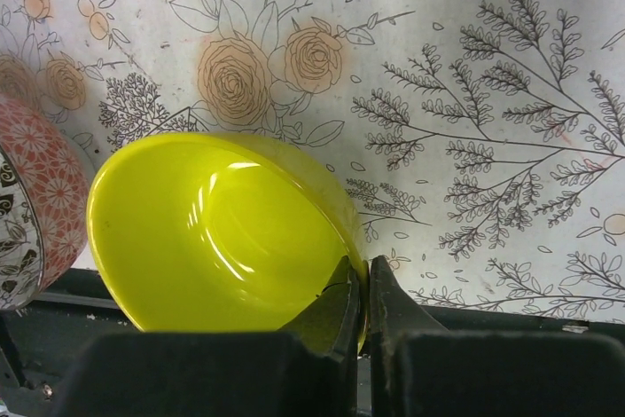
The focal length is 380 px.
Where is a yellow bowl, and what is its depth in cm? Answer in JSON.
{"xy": [224, 222], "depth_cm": 18.0}
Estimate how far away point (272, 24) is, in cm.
16.0
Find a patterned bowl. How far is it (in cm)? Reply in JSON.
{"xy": [36, 179], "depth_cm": 16.2}
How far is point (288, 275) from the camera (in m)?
0.18
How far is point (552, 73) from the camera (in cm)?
13.6
